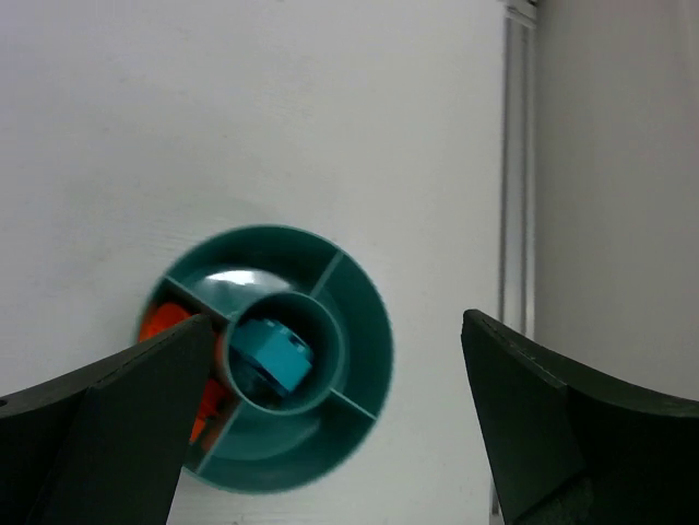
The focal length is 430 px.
1. what is distance of the spot at pixel x=415, y=316 to the camera
Give it in millimetres. Return JSON.
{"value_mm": 387}
2. The spot at pixel x=22, y=487 or the spot at pixel x=671, y=317: which one is farther away from the camera? Return JSON.
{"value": "spot at pixel x=671, y=317"}
3. Depth-wise, the spot at pixel x=172, y=457 or the spot at pixel x=338, y=78: which comes first? Return JSON.
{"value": "spot at pixel x=172, y=457"}
